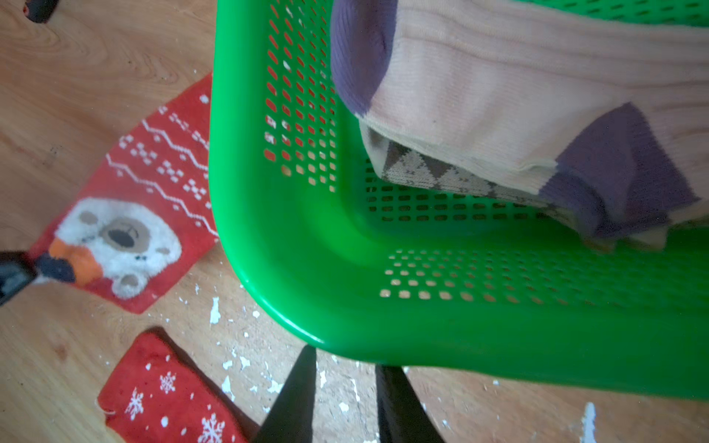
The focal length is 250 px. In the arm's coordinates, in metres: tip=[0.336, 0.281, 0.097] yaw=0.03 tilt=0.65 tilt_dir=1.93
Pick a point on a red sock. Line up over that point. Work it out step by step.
Red sock: at (134, 233)
Spot straight below the gripper: (375, 312)
Error right in the image ≈ -0.145 m
Error up in the image ≈ 0.048 m
Image right, in the arm's axes = (cos(yaw), sin(yaw)) = (cos(0.03), sin(0.03)) = (1.000, 0.030)
Image up, in the arm's axes = (-sin(yaw), cos(yaw)) = (-0.030, 1.000)
Move = error right × image right + error up × image up = -0.145 × (1.000, 0.030) + 0.048 × (-0.030, 1.000) = (-0.146, 0.044) m
Goal = tip + move = (0.336, 0.281) + (-0.146, 0.044) = (0.190, 0.325) m
Distance to move = √((-0.146)² + 0.044²) = 0.152 m
Lined up to begin with (within 0.02 m)? 0.152 ≥ 0.02, so no
